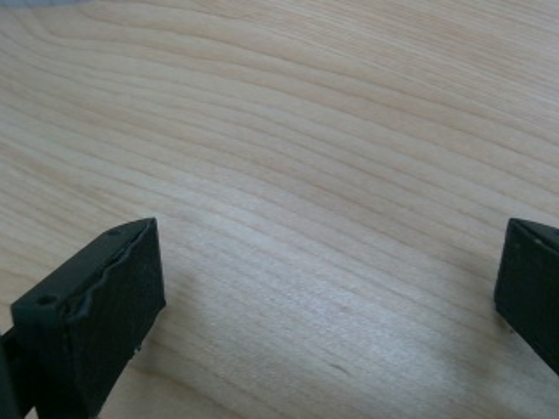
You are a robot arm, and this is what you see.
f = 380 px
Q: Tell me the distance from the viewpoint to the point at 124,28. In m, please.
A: 0.152
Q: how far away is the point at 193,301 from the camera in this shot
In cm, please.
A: 10.3
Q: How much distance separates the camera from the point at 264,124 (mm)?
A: 127
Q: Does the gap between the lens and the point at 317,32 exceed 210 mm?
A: nope
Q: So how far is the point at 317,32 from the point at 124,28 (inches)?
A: 3.0
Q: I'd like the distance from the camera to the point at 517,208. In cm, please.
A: 10.9
